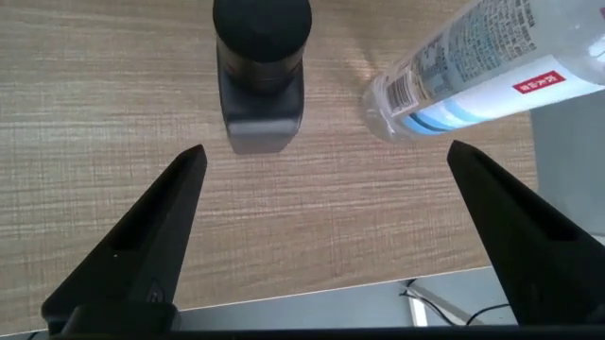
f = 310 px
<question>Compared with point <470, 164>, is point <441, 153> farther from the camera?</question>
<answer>yes</answer>
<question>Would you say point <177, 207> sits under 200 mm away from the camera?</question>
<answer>yes</answer>
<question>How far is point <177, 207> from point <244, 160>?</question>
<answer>approximately 142 mm</answer>
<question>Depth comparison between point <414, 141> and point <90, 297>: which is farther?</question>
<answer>point <414, 141></answer>
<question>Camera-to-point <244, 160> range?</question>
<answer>approximately 236 mm</answer>
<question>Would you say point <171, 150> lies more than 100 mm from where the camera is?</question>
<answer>yes</answer>
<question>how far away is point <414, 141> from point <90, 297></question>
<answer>approximately 251 mm</answer>
